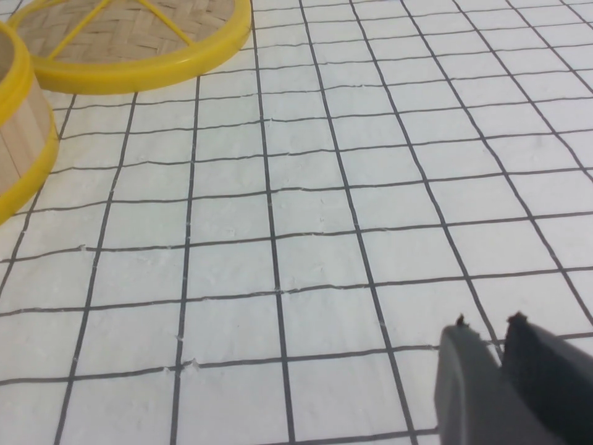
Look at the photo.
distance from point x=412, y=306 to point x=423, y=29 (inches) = 12.0
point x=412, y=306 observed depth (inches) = 10.8
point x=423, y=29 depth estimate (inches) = 19.4
